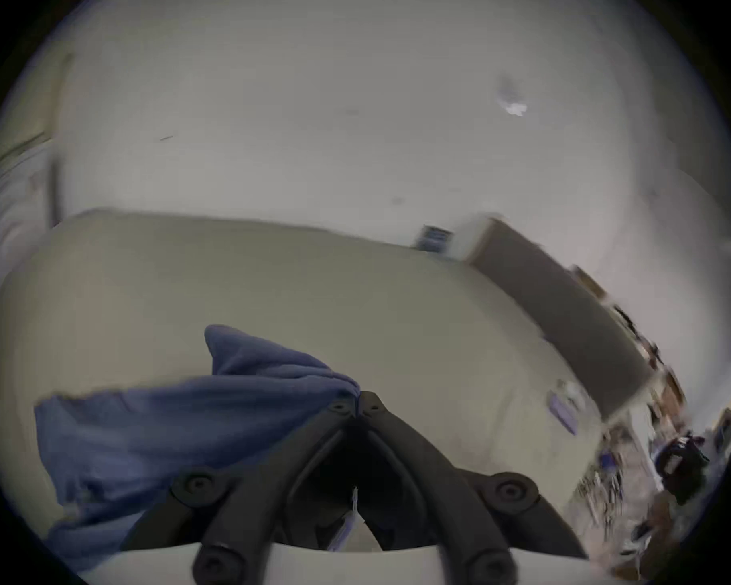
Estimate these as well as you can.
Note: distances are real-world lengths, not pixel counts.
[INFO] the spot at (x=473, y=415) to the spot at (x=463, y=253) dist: 1.063 metres
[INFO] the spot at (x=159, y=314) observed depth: 0.302 metres
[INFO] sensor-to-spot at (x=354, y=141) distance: 0.720 metres
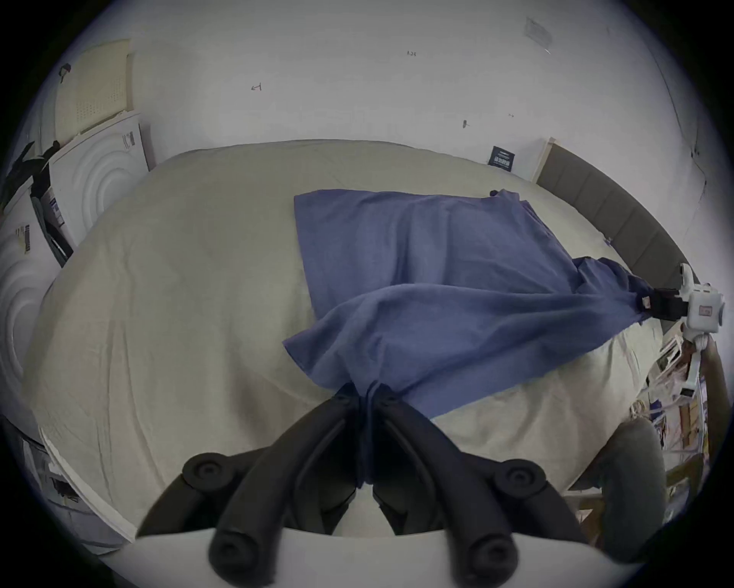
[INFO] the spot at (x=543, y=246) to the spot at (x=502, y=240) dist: 0.113 metres
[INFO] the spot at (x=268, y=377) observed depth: 0.160 metres
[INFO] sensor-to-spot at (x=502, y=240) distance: 0.311 metres
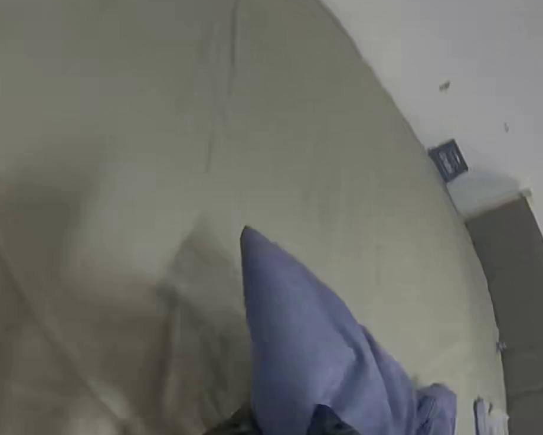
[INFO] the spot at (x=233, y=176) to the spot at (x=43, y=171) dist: 0.139 metres
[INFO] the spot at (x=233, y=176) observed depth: 0.254 metres
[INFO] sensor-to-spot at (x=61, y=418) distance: 0.109 metres
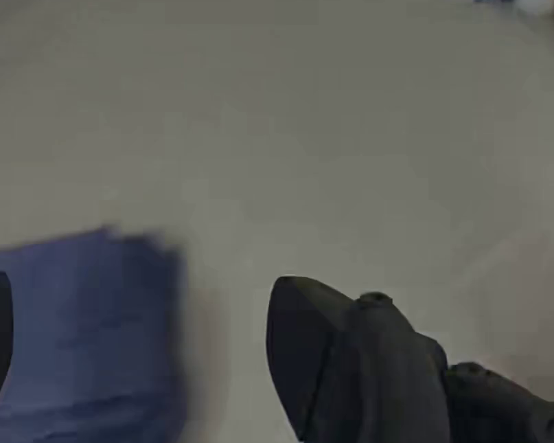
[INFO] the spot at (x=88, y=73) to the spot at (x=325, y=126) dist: 0.397 metres
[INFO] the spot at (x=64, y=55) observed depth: 0.581 metres
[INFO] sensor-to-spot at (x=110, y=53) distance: 0.606 metres
